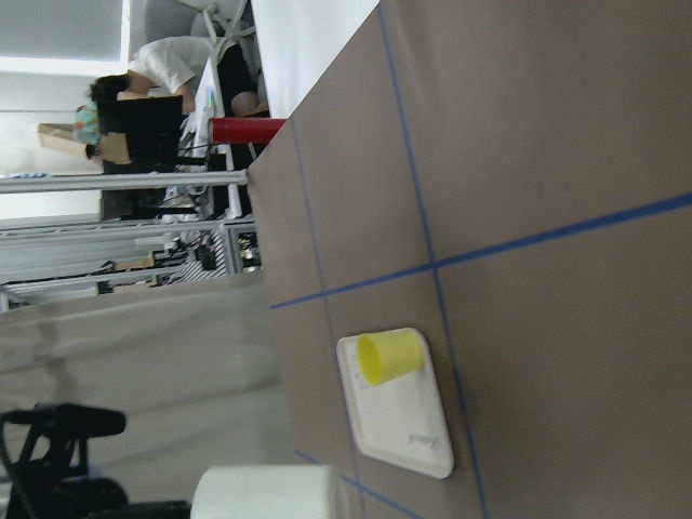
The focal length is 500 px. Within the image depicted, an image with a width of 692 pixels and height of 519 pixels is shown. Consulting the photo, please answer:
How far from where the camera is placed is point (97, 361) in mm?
1701

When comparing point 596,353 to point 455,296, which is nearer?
point 596,353

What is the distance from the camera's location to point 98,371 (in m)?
1.70

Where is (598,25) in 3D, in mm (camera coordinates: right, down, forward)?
(220, -204, 436)

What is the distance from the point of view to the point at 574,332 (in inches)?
19.56

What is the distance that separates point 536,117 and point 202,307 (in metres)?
1.58

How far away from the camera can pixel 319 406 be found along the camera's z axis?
3.781 feet

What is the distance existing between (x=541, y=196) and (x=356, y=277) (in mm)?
445

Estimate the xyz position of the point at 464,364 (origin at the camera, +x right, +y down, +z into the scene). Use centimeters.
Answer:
(15.4, 14.1, 65.7)

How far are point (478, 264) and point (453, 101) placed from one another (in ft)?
0.67

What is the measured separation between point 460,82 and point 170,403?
158.2cm

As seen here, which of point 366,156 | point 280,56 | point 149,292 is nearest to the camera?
point 366,156

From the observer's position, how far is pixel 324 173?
978 millimetres

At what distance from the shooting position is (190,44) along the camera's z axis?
100.22 inches

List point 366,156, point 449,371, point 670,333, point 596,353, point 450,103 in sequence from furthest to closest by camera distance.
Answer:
point 366,156 → point 449,371 → point 450,103 → point 596,353 → point 670,333

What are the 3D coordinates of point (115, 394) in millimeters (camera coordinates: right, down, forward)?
(-796, 467, 1714)

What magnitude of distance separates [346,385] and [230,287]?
105.0 cm

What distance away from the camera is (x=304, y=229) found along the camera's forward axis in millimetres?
1106

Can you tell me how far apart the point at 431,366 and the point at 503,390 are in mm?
141

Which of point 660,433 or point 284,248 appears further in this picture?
point 284,248

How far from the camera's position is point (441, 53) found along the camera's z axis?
24.66 inches

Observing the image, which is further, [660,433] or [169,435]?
[169,435]

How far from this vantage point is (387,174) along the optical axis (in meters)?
0.77
